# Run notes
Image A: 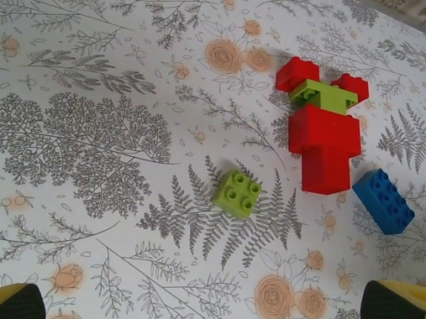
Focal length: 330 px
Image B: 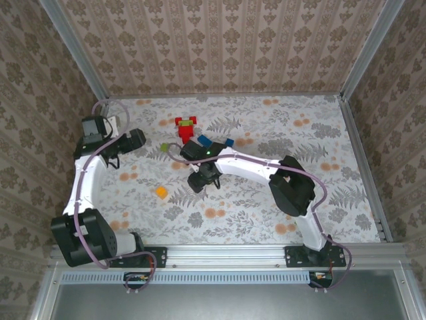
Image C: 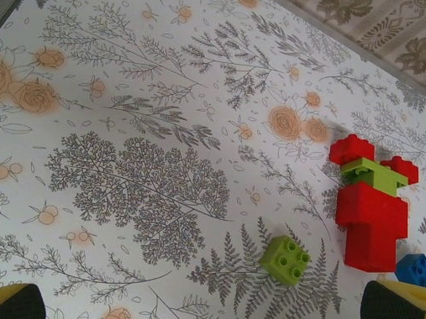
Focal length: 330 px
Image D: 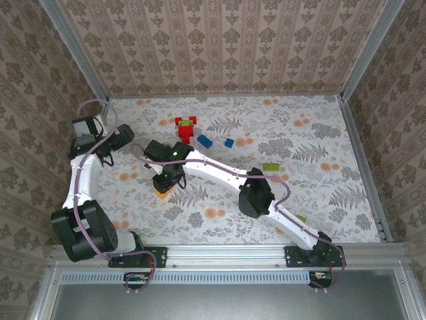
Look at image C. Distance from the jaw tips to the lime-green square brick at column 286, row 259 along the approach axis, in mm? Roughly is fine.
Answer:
~153 millimeters.
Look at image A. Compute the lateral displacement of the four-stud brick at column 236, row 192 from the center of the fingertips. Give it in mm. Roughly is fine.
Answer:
Right by 32 millimeters.
